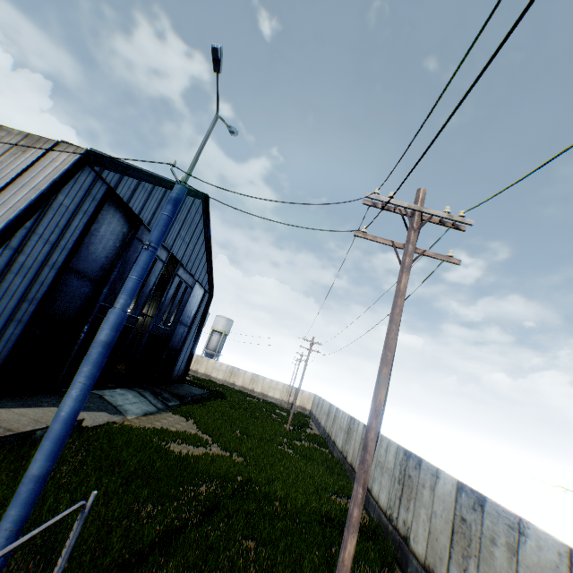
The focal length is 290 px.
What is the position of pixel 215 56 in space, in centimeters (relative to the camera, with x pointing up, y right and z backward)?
(444, -138, -554)

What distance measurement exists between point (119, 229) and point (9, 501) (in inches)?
535

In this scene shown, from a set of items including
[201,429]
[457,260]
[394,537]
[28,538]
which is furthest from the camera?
[201,429]

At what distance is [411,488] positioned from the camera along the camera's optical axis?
11.3 meters

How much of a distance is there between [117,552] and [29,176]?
13349mm

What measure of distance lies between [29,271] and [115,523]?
10.3 m

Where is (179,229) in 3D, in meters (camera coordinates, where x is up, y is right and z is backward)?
(4.55, -8.56, -22.92)

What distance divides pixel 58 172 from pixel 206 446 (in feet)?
49.7

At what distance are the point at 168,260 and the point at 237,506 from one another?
2747 cm

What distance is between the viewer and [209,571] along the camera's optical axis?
7.09 metres

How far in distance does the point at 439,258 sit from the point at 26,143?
16.9 metres

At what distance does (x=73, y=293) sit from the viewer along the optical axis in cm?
1517

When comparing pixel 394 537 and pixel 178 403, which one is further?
pixel 178 403

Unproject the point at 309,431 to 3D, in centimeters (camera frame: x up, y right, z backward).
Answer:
(-1722, 272, -3412)

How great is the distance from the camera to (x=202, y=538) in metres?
8.27

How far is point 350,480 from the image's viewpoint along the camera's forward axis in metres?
18.5

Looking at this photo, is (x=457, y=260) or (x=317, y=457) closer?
(x=457, y=260)

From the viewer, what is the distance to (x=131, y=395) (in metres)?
20.2

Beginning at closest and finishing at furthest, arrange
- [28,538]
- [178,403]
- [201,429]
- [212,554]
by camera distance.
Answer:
[28,538], [212,554], [201,429], [178,403]

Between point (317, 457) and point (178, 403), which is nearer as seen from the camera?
point (317, 457)

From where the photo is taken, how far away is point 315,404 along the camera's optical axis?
46.2 m

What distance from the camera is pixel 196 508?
382 inches

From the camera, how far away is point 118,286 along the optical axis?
57.4ft
